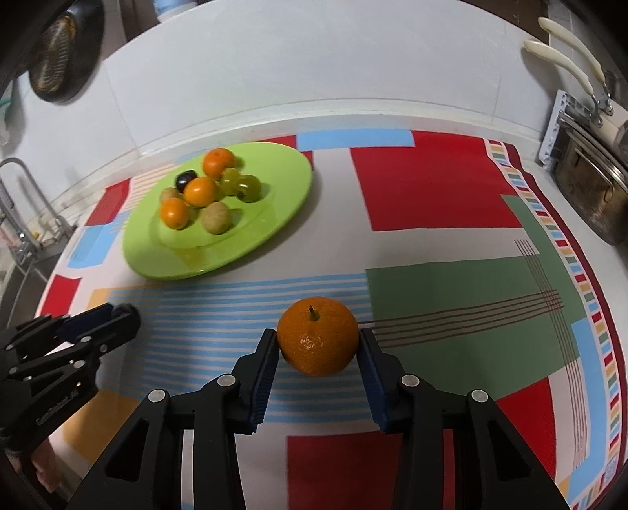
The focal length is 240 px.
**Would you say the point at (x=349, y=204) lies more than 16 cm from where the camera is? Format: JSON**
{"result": true}

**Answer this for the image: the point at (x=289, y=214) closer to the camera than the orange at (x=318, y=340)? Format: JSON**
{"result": false}

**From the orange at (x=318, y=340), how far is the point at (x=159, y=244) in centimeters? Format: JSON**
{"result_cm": 19.6}

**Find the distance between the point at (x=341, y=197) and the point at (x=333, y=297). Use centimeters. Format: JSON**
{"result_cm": 10.9}

